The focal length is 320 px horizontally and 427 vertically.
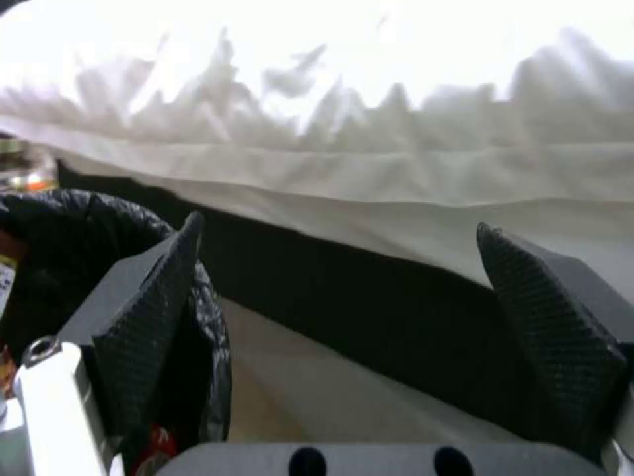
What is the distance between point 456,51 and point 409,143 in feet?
0.24

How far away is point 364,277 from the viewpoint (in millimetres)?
426

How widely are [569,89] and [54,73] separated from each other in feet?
2.19

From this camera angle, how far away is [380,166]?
0.33 m

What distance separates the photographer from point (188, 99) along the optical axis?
423 mm

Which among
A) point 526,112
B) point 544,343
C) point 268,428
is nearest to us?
point 544,343

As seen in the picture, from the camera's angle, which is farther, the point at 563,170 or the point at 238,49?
the point at 238,49

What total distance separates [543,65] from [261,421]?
1.916 ft

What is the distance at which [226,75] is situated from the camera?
0.40m

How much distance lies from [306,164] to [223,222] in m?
0.20

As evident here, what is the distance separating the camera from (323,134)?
35.0 centimetres

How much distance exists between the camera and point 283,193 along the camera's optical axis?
0.41m

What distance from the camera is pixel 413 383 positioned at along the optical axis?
0.44m

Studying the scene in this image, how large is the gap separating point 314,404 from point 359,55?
0.43 metres

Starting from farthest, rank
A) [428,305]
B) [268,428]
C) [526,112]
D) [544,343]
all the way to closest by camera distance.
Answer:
[268,428], [428,305], [526,112], [544,343]

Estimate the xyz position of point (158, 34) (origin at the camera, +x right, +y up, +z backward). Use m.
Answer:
(-0.222, 0.212, -0.443)

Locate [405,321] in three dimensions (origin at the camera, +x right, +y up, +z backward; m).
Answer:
(0.113, -0.082, -0.416)

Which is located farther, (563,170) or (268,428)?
(268,428)

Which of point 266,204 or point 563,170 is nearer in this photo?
point 563,170

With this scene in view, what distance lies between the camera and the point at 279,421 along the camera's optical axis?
0.60m

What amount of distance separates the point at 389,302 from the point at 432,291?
0.187ft

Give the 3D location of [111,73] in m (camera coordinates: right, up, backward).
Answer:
(-0.299, 0.178, -0.460)

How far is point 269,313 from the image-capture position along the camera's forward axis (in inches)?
20.78
